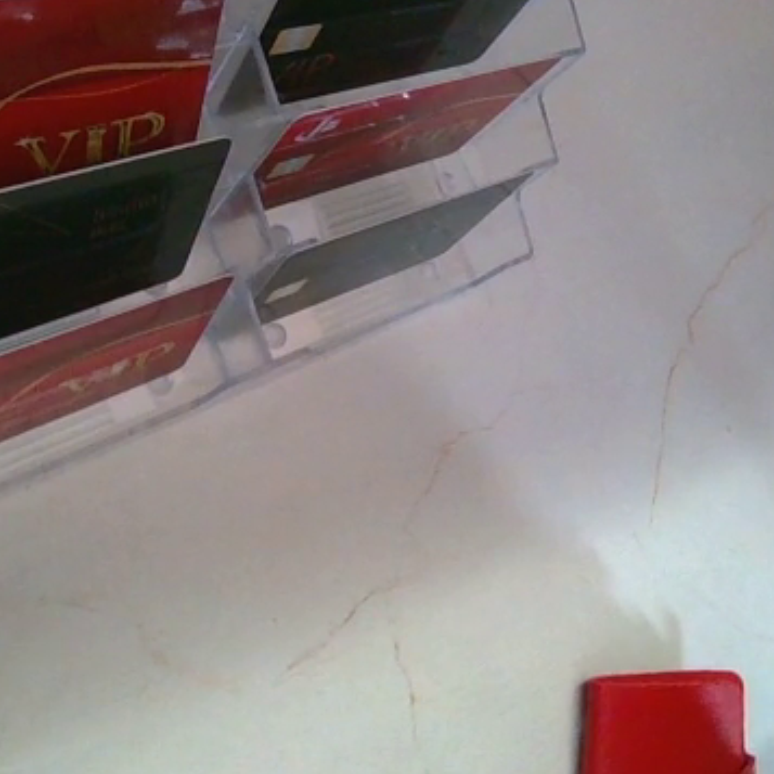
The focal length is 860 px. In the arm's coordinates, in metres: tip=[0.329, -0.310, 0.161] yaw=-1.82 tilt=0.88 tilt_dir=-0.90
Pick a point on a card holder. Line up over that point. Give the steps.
Card holder: pixel (662, 757)
Spot straight below the gripper: (63, 566)
Offset right in the image ≈ 0.201 m
Offset up in the image ≈ -0.074 m
Image right, in the arm's axes = (cos(yaw), sin(yaw)) = (cos(-1.82), sin(-1.82)) = (-0.247, -0.969)
Image up, in the arm's axes = (-sin(yaw), cos(yaw)) = (0.969, -0.247)
Move = offset right × image right + offset up × image up = 0.201 × (-0.247, -0.969) + (-0.074) × (0.969, -0.247) = (-0.121, -0.176) m
Goal = tip + move = (0.329, -0.310) + (-0.121, -0.176) = (0.208, -0.486) m
Distance to move = √((-0.121)² + (-0.176)²) = 0.214 m
Lined up before the move (within 0.02 m)? 0.214 ≥ 0.02, so no
